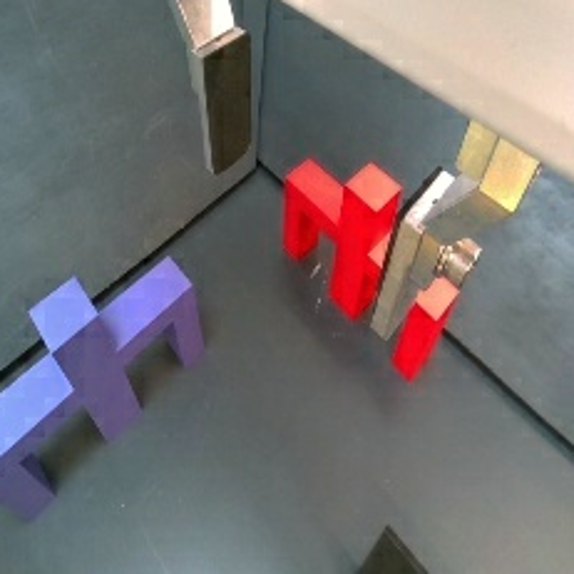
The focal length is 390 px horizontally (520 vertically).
How far away from the viewer does the spot at x=55, y=331 sit, in cm? 21.9 cm
please estimate depth for the spot at x=75, y=359
[cm] 22.8 cm
Report the depth value at the spot at x=326, y=455. [cm] 29.2 cm
Checking: how far is the spot at x=182, y=247 from my camera right now, in cm? 38.9 cm
I need the actual distance from the spot at x=192, y=200 to the spot at x=75, y=359, not the on-screen one. [cm] 19.8 cm
What is the depth value of the spot at x=172, y=197, in cm? 38.5 cm
What's the distance from my viewpoint to the spot at x=195, y=98, in cm? 39.8 cm
depth of the spot at x=192, y=200
[cm] 39.6 cm
